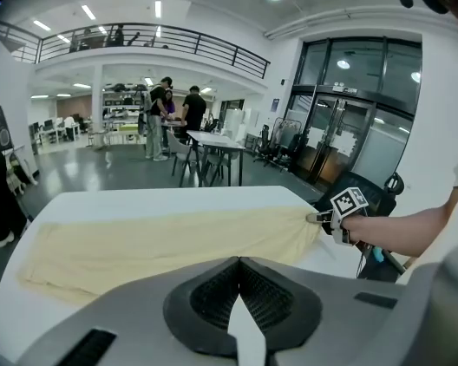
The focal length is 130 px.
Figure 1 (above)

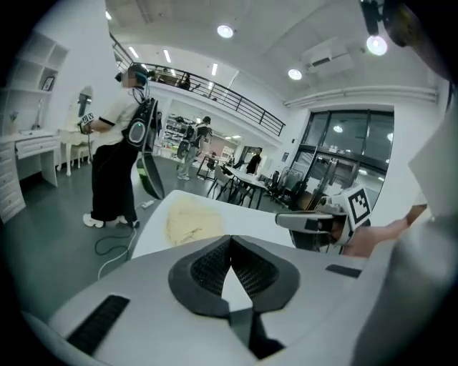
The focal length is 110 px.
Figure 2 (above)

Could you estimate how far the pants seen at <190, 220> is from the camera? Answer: ~0.37 metres
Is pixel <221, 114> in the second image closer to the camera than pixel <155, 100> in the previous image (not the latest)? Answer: No
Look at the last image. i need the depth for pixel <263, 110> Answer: ~4.58 metres
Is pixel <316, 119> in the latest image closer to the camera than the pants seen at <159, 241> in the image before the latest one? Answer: No
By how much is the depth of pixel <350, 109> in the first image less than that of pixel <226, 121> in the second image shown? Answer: 2.26 metres
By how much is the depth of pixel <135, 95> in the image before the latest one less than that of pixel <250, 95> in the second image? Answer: 1.24 metres
